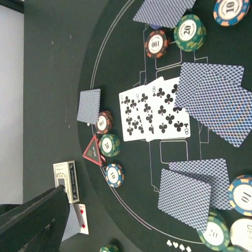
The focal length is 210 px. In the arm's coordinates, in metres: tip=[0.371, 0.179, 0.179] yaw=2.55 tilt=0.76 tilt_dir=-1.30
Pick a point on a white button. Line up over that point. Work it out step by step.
White button: at (248, 236)
Where the gripper would land: (250, 157)
Error right in the image ≈ -0.002 m
Error up in the image ≈ -0.092 m
Image right, in the arm's axes = (cos(yaw), sin(yaw)) = (cos(2.55), sin(2.55)) = (-0.830, 0.558)
Image up, in the arm's axes = (-sin(yaw), cos(yaw)) = (-0.558, -0.830)
Move = error right × image right + error up × image up = -0.002 × (-0.830, 0.558) + (-0.092) × (-0.558, -0.830) = (0.053, 0.075) m
New position = tip + move = (0.371, 0.179) + (0.053, 0.075) = (0.424, 0.254) m
Length of the move = √(0.053² + 0.075²) = 0.092 m
Lined up before the move (within 0.02 m)? 0.092 ≥ 0.02, so no
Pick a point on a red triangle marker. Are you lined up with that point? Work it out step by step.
Red triangle marker: at (94, 151)
Where the gripper would land: (250, 157)
Error right in the image ≈ -0.277 m
Error up in the image ≈ -0.009 m (measured in the arm's xy plane; from this camera angle, the point appears above the landing spot)
Image right, in the arm's axes = (cos(yaw), sin(yaw)) = (cos(2.55), sin(2.55)) = (-0.830, 0.558)
Image up, in the arm's axes = (-sin(yaw), cos(yaw)) = (-0.558, -0.830)
Move = error right × image right + error up × image up = -0.277 × (-0.830, 0.558) + (-0.009) × (-0.558, -0.830) = (0.235, -0.147) m
New position = tip + move = (0.371, 0.179) + (0.235, -0.147) = (0.606, 0.032) m
Length of the move = √(0.235² + (-0.147)²) = 0.277 m
Lined up (within 0.02 m)? 0.277 ≥ 0.02, so no
